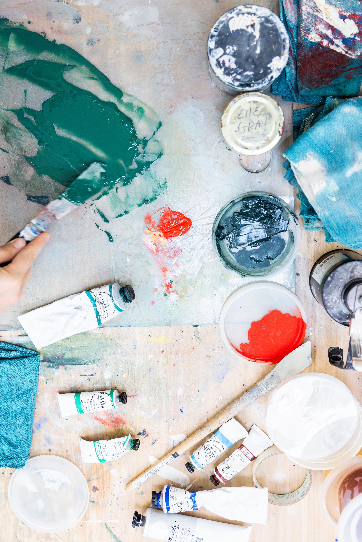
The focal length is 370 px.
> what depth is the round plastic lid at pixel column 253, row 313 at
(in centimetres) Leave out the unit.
54.0
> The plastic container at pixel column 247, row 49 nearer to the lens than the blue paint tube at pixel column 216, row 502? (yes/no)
yes
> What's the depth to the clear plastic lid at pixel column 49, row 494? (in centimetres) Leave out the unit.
56.5
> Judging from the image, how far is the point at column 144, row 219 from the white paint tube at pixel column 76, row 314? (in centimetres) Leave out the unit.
16.7
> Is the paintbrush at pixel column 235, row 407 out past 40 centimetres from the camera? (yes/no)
yes
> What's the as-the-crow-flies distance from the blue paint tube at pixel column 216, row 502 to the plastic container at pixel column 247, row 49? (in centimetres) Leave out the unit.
62.1
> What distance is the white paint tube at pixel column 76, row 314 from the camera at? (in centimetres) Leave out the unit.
53.4
